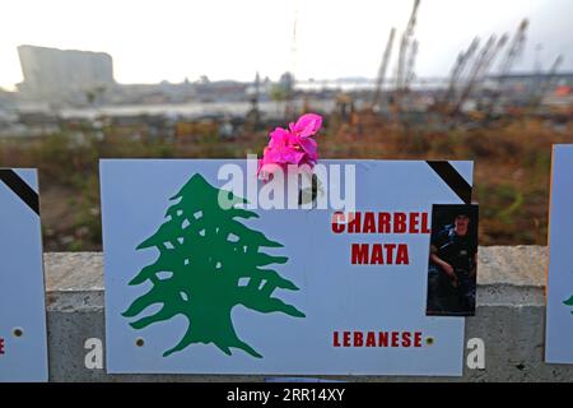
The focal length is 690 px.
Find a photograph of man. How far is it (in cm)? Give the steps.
Position in the image: (452, 260)
Edges: (450, 315), (456, 205)
Span in the image = sqrt((456 - 450)^2 + (315 - 205)^2) = 110 px
Actual span: about 16.6 cm
Depth = focal length * actual span / span in the image = 690 * 16.6 / 110 = 104.1 cm
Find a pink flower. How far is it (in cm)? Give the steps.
Position in the image: (292, 145)
Edges: (257, 172), (321, 121)
Span in the image = sqrt((321 - 257)^2 + (172 - 121)^2) = 82 px
Actual span: about 12.1 cm
Depth = focal length * actual span / span in the image = 690 * 12.1 / 82 = 101.8 cm
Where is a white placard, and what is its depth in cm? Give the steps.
Position in the image: (271, 274)
Edges: (106, 264), (462, 318)
Span in the image = sqrt((462 - 106)^2 + (318 - 264)^2) = 360 px
Actual span: about 54.6 cm
Depth = focal length * actual span / span in the image = 690 * 54.6 / 360 = 104.7 cm
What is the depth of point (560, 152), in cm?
102.3
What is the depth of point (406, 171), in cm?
102.3
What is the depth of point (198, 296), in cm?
104.3
